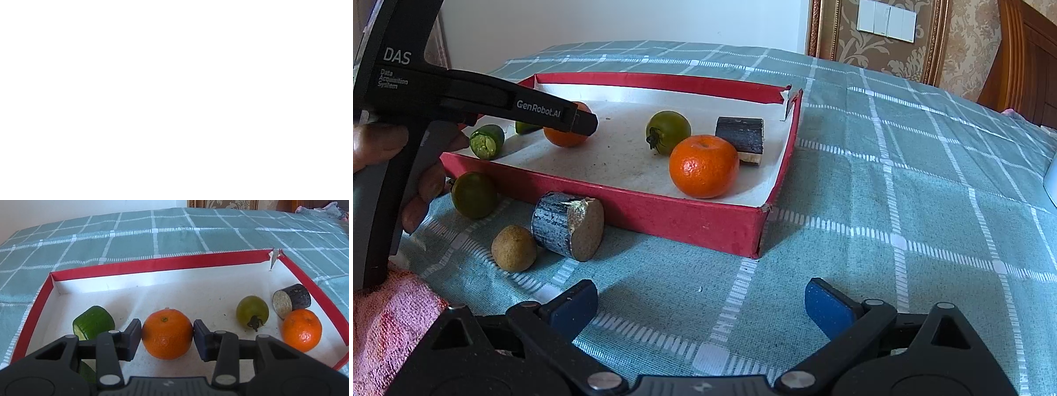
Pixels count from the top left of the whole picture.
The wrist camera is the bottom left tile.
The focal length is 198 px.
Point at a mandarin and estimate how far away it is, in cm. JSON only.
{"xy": [167, 333], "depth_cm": 13.4}
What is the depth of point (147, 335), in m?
0.140
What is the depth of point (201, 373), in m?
0.147
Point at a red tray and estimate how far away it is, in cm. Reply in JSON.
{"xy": [131, 266], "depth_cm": 23.3}
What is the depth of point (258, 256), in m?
0.257
